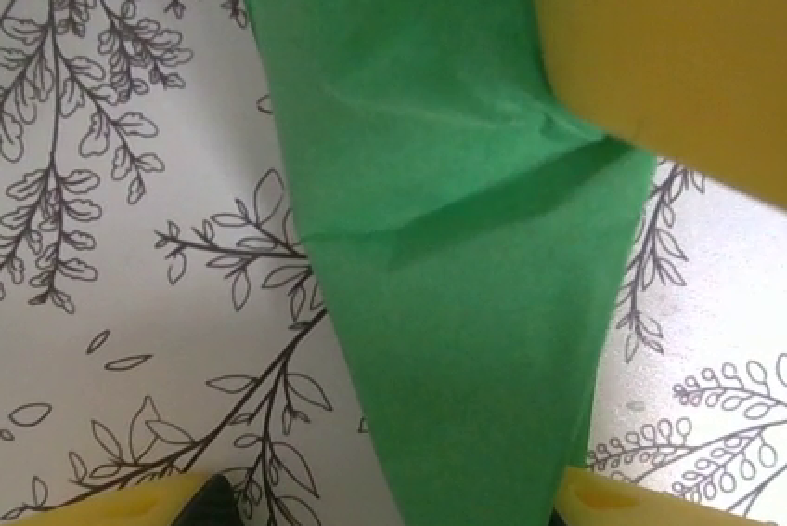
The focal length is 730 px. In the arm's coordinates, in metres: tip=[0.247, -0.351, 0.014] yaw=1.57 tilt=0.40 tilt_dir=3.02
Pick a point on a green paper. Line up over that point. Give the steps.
Green paper: pixel (466, 216)
Going straight down, the gripper lands at: (365, 496)
Gap right in the picture ~ 0.012 m
Gap up in the picture ~ 0.036 m
Picture right, in the arm's axes = (cos(yaw), sin(yaw)) = (cos(1.57), sin(1.57)) = (0.001, 1.000)
Picture up, in the arm's axes = (-sin(yaw), cos(yaw)) = (-1.000, 0.001)
Move = gap right * picture right + gap up * picture up = 0.012 * (0.001, 1.000) + 0.036 * (-1.000, 0.001) = (-0.036, 0.012) m
Target = tip + move = (0.247, -0.351) + (-0.036, 0.012) = (0.211, -0.339) m
Distance to move = sqrt((-0.036)**2 + 0.012**2) = 0.038 m
Lined up before moving (within 0.02 m)? 0.038 >= 0.02, so no
